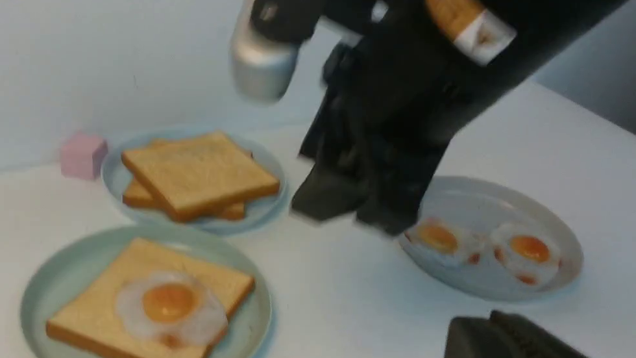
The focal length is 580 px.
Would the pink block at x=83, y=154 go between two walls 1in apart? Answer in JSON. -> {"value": false}
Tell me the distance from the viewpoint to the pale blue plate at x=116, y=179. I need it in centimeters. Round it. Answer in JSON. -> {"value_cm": 61}
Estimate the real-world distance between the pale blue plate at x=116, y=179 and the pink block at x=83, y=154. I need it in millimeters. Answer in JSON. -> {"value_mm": 41}
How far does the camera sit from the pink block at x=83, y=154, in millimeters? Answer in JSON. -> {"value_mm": 596}
